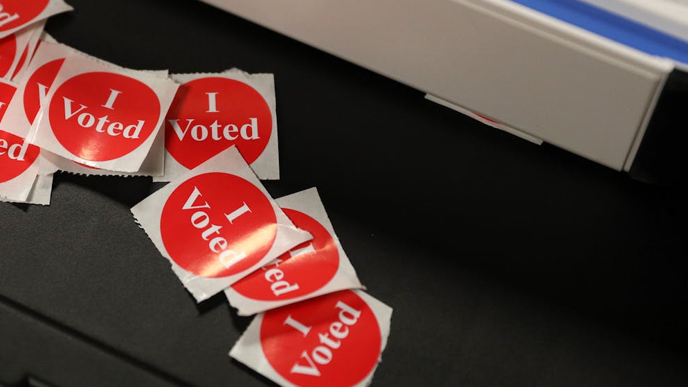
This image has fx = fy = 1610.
Operator: dist the spot at [643, 50] to the white sticker backing paper at pixel [216, 224]? No need to be exact.
Robot: Roughly 0.13 metres.
Operator: dist the spot at [365, 100] to the spot at [48, 273]? No need to be exact.
Robot: Roughly 0.11 metres.
Operator: What's the z-distance of the white sticker backing paper at pixel [216, 224] from the camera? No need to be exact.
Robot: Estimated at 0.45 metres.
